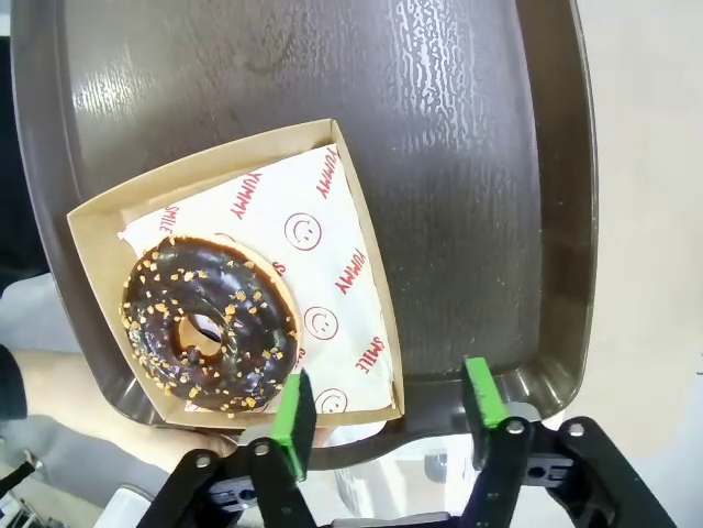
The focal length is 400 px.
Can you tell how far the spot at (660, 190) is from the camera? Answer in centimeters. 34.0 centimeters
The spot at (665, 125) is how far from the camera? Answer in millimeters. 313 millimeters
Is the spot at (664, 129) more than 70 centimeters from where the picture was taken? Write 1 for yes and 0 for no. 0
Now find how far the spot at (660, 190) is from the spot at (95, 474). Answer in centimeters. 335.6 centimeters
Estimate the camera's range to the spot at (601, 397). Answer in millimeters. 444 millimeters
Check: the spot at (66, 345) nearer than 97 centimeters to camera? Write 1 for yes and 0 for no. 0
